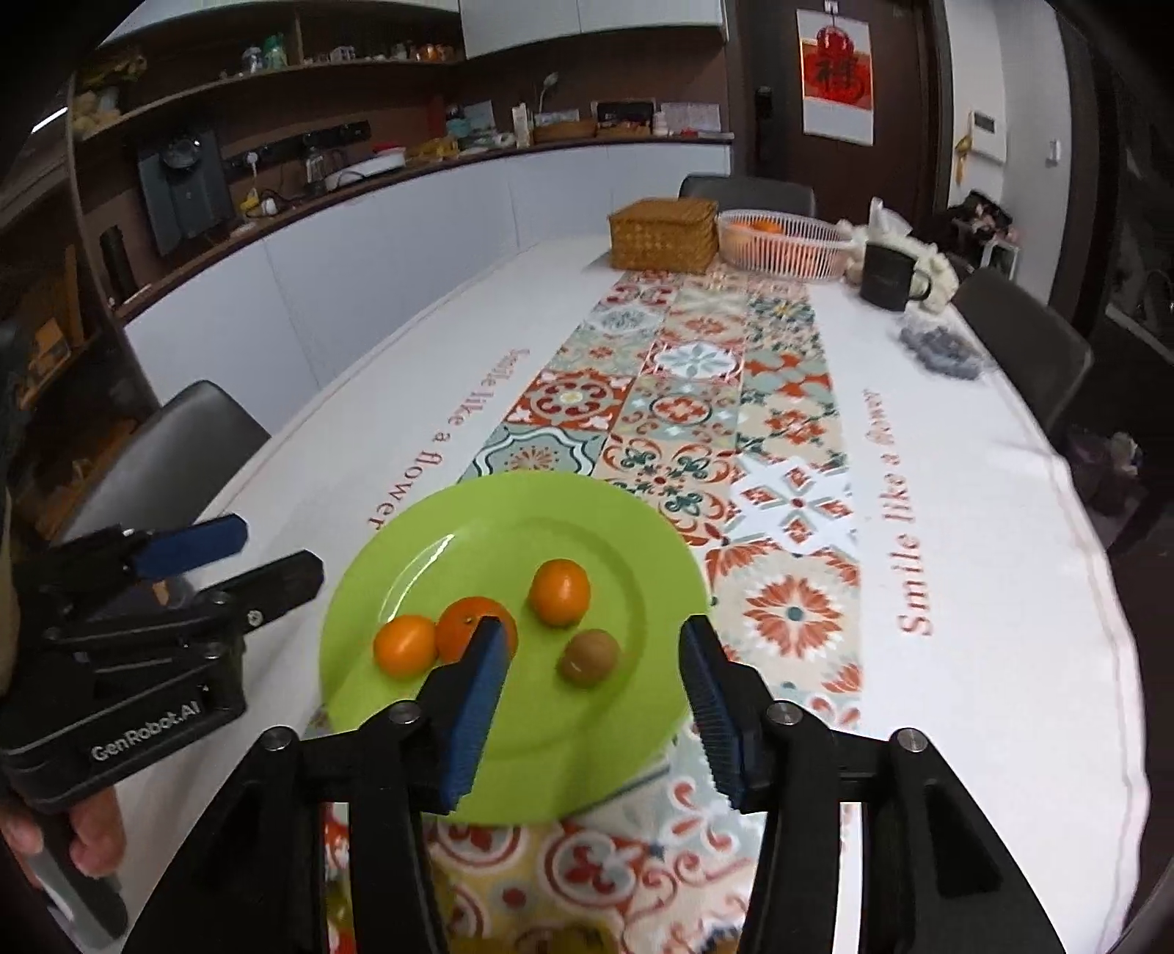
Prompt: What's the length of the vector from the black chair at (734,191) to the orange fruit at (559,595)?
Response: 115.7 centimetres

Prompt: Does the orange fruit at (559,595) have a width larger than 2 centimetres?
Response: yep

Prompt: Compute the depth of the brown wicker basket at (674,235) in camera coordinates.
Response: 60.6 centimetres

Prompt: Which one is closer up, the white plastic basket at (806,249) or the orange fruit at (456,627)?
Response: the orange fruit

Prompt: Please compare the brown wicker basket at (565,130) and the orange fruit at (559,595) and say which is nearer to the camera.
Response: the orange fruit

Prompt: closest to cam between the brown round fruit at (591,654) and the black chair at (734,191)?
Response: the brown round fruit

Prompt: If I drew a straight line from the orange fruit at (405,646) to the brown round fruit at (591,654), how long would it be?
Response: 9.2 centimetres

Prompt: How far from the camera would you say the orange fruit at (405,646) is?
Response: 20.1 centimetres

